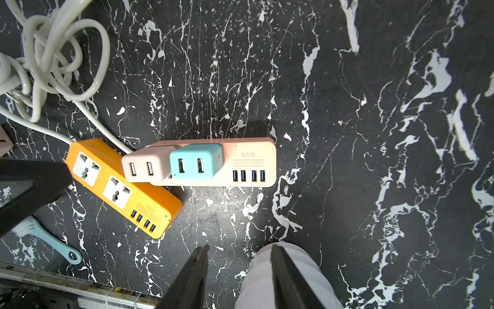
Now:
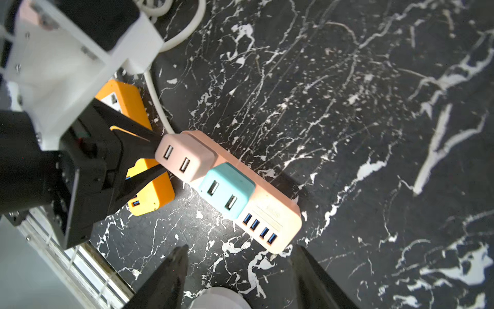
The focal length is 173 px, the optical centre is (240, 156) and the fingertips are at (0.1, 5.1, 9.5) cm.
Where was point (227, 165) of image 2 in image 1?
[189, 145]
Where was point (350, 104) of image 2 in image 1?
[262, 22]
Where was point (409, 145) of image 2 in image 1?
[327, 18]
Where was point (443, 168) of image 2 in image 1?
[362, 16]
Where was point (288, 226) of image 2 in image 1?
[267, 156]
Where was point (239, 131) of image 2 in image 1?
[195, 110]
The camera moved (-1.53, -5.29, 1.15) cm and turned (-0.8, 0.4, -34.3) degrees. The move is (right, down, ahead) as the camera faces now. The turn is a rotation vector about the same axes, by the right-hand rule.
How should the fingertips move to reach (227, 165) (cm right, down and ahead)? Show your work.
In image 1: (189, 145)
Lens distortion: small
Corrected for the turn = (189, 145) rotated by (0.8, -0.4, 34.3) degrees = (203, 115)
Shift in y = 115 - 165 = -50 px
Pixels from centre = 115 - 156 = -41 px
Depth = (focal length * move down - pixels from centre * move ahead) / shift = (173 * (-5.29) - (-41) * 1.15) / (-50) = (-915.17 - (-47.15)) / (-50) = -868.02 / (-50) = 17.4 cm
Right of the camera = (x - centre x) * depth / focal length = (227 - 240) * 17.4 / 173 = -1.3 cm
Down from the camera = (y - centre y) * depth / focal length = (165 - 156) * 17.4 / 173 = 0.9 cm
From the fingertips = (right, down, depth) - fingertips = (-1.3, 0.9, 17.4) - (0.1, 5.1, 9.5) = (-1.4, -4.2, 7.9) cm
If I closed now, would that point be between the fingertips? no
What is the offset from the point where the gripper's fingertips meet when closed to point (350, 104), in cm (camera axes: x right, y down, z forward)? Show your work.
In image 1: (262, 22)
Lens distortion: small, but non-square pixels can throw off triangulation
Depth by eye ~ 17.9 cm
Right of the camera ~ 11.4 cm
Down from the camera ~ -5.0 cm
From the fingertips = (right, down, depth) - fingertips = (11.4, -5.0, 17.9) - (0.1, 5.1, 9.5) = (11.3, -10.1, 8.4) cm
If I closed now, would that point be between the fingertips? no
